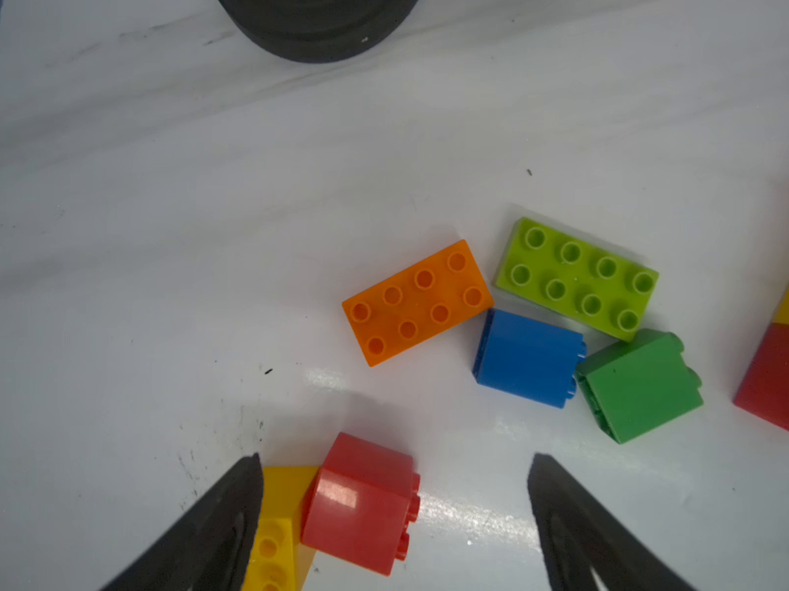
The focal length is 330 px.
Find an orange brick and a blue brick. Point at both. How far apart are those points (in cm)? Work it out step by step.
Orange brick: pixel (417, 302), depth ≈ 14.9 cm
Blue brick: pixel (527, 358), depth ≈ 14.0 cm
Difference across the image ≈ 5.1 cm
Depth difference = 14.9 - 14.0 = 0.9 cm
Total distance = sqrt(difference across the image^2 + depth difference^2) = sqrt(5.1^2 + 0.9^2) = 5.2 cm
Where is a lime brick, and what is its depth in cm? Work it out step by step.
Location: (575, 279)
Edge pixels: (506, 249), (645, 308)
Apparent size = sqrt((645 - 506)^2 + (308 - 249)^2) = 151 px
Real size ≈ 6.4 cm
Distance = focal length * real size / apparent size = 330 * 6.4 / 151 = 14.0 cm
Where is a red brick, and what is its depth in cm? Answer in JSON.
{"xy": [361, 504], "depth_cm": 13.3}
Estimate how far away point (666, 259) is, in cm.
15.1
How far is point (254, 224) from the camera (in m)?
0.165
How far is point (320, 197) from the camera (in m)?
0.162
